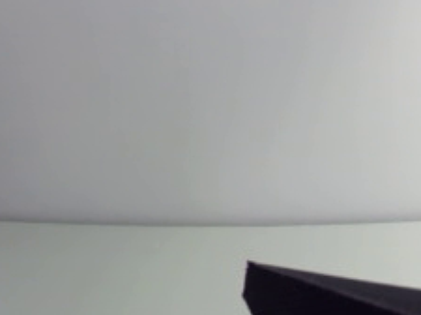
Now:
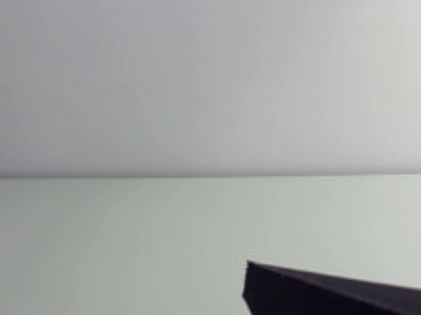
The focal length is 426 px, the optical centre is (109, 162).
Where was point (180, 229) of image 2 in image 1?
[181, 278]
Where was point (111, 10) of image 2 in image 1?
[116, 56]
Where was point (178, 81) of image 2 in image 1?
[181, 128]
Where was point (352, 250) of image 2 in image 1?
hidden
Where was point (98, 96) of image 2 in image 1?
[101, 142]
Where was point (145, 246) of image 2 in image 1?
[146, 295]
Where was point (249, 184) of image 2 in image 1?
[250, 231]
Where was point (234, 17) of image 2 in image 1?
[238, 65]
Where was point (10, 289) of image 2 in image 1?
out of view
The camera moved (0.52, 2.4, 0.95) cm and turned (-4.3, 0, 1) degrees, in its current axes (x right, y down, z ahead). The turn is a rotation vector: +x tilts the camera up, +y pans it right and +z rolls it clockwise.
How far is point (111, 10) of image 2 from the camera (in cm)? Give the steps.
Match in image 1: (116, 56)
Lens distortion: too large to triangulate
Depth by eye ~ 73.5 cm
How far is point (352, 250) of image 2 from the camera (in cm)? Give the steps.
Match in image 1: hidden, so can't triangulate
Depth by eye ~ 47.1 cm
